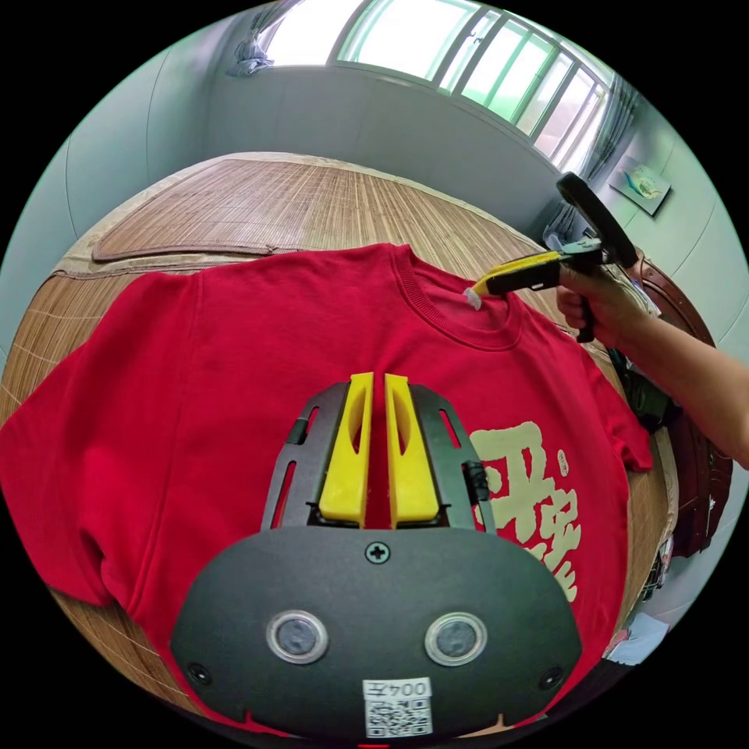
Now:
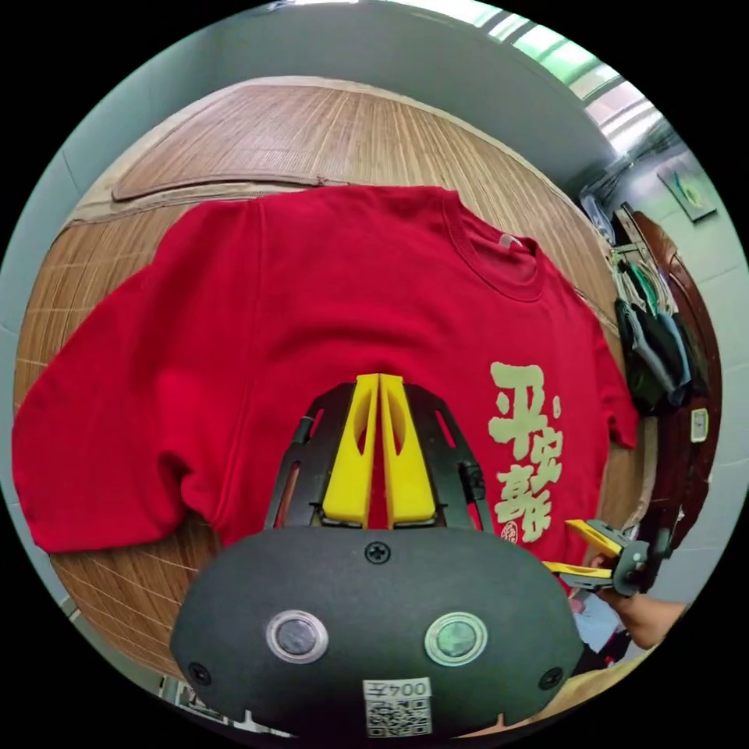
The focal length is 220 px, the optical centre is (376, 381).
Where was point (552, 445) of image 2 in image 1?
[565, 506]
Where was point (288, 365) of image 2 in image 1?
[205, 455]
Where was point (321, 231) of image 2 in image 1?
[256, 301]
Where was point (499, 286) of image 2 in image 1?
[469, 338]
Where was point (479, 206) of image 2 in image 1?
[440, 259]
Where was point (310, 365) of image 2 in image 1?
[229, 456]
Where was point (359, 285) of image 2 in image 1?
[292, 358]
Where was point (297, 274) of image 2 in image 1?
[225, 349]
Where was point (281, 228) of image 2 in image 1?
[216, 300]
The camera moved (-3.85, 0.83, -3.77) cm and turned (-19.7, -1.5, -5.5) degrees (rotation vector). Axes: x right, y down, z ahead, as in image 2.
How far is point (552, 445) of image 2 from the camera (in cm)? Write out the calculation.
Same point in image 1: (565, 506)
Lens distortion: too large to triangulate
Depth by eye: about 23.5 cm
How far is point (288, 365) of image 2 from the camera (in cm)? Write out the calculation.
Same point in image 1: (205, 455)
Lens distortion: too large to triangulate
Depth by eye: about 15.3 cm
